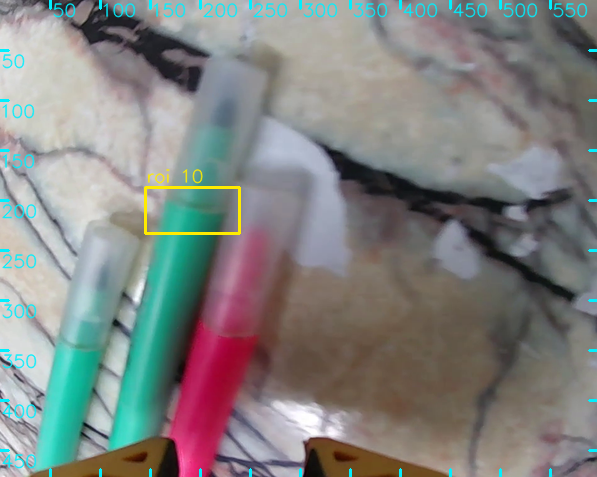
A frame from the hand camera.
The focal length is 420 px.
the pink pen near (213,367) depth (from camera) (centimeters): 10
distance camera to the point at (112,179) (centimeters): 11
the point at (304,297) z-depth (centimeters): 11
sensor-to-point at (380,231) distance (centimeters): 10
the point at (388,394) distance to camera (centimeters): 11
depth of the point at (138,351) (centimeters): 10
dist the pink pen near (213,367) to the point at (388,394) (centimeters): 5
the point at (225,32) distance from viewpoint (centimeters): 10
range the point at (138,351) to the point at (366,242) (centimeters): 6
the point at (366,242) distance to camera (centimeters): 10
